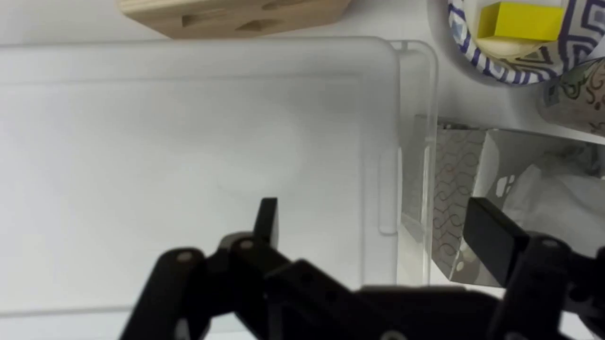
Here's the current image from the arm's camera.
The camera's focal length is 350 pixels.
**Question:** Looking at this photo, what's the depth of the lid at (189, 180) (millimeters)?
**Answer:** Approx. 223 millimeters

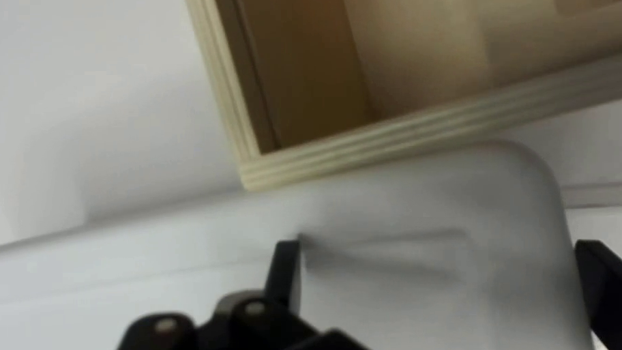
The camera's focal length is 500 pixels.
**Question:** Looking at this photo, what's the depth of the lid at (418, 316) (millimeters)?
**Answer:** Approx. 150 millimeters

